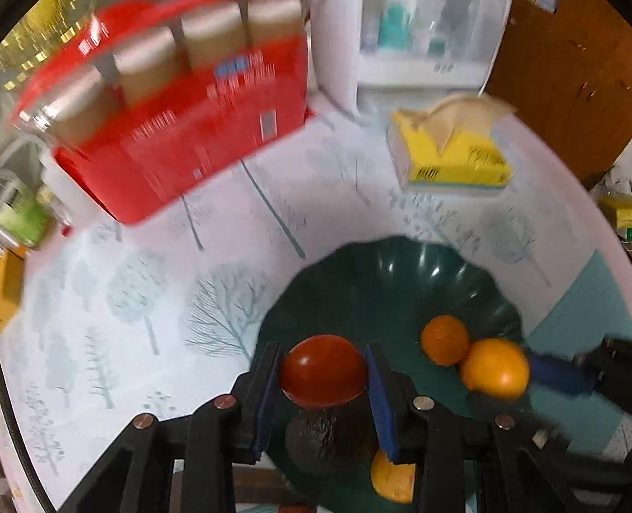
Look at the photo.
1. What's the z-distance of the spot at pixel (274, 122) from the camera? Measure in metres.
0.308
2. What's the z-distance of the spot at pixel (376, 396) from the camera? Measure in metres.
0.087
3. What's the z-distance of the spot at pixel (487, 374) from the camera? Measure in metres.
0.165
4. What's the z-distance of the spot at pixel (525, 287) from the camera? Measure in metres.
0.238
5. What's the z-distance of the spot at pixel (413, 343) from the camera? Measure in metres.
0.212
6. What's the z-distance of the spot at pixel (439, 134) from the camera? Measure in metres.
0.248
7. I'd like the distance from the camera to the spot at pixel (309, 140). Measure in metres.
0.341
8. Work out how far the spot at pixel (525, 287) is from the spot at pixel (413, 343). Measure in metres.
0.156
